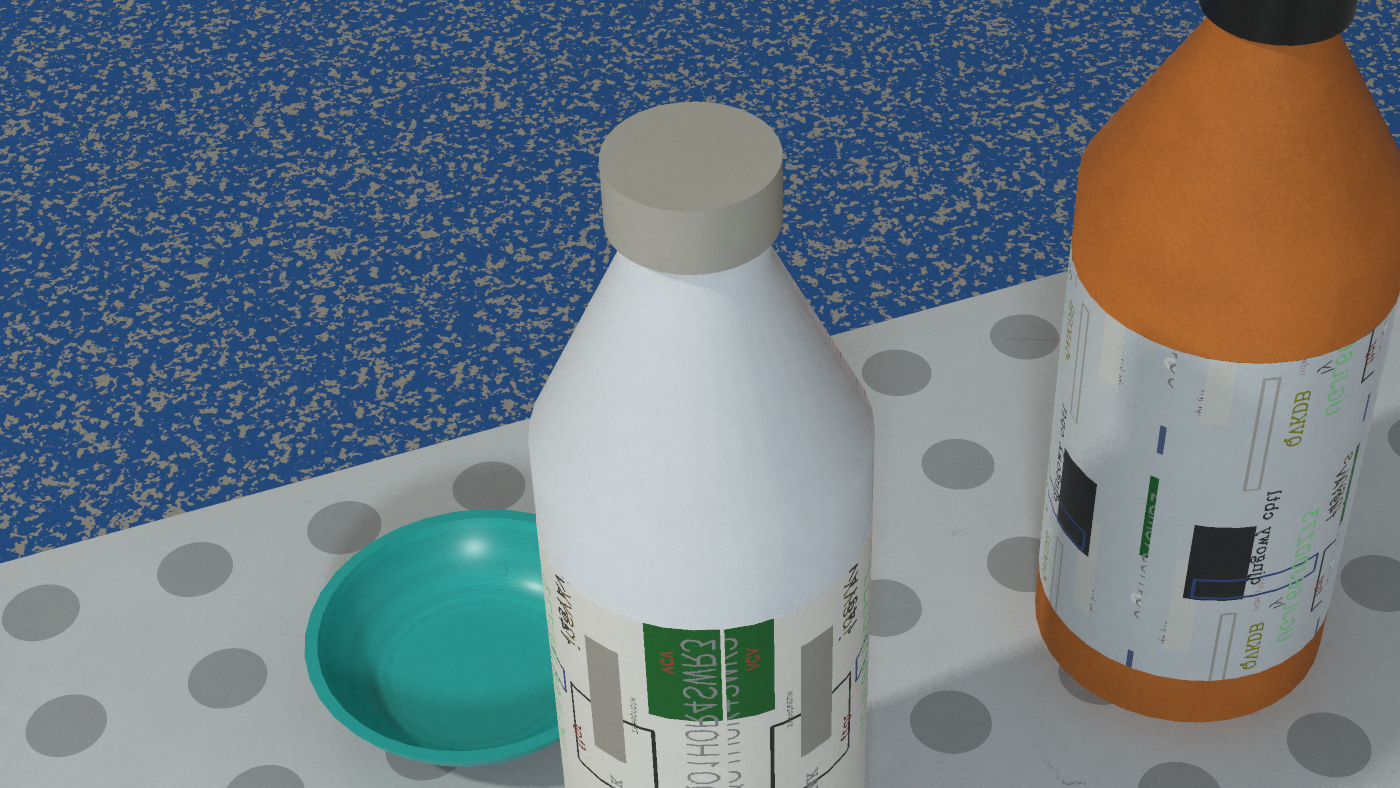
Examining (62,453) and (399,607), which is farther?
(62,453)

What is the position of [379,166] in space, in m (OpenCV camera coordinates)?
(-0.300, -0.213, 2.163)

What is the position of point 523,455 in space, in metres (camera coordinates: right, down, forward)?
(-0.047, 0.016, 0.616)

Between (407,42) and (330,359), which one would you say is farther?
(407,42)

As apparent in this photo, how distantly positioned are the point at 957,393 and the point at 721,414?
9.84 inches

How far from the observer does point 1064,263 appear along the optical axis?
6.656 ft

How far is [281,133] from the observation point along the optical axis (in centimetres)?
220.6

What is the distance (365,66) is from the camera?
2286mm

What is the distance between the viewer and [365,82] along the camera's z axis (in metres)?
2.265

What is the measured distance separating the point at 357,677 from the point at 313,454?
1.347m

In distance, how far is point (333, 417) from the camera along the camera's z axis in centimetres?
190.8

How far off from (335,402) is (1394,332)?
1373 mm

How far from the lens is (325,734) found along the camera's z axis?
1.795 ft

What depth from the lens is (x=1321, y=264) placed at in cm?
45.4

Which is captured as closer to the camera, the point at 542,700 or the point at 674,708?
the point at 674,708

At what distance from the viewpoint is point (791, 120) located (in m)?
2.198

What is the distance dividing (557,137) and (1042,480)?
1623 mm
